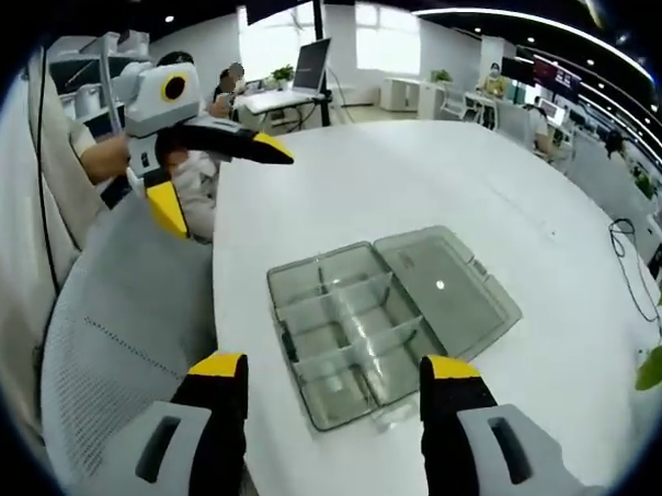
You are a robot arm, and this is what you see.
(1) Give the depth of pixel [409, 87] relative to the camera.
Solution: About 141 inches.
(2) What distance separates the box at pixel [283, 334] from the camera?
Solution: Somewhere near 7 inches.
(3) Check which of pixel [351, 304] and pixel [394, 87] is farther from the camera.
Solution: Pixel [394, 87] is the farther one.
(4) How far does pixel [456, 398] lie from the point of view of this shot?
Solution: Approximately 3 inches.
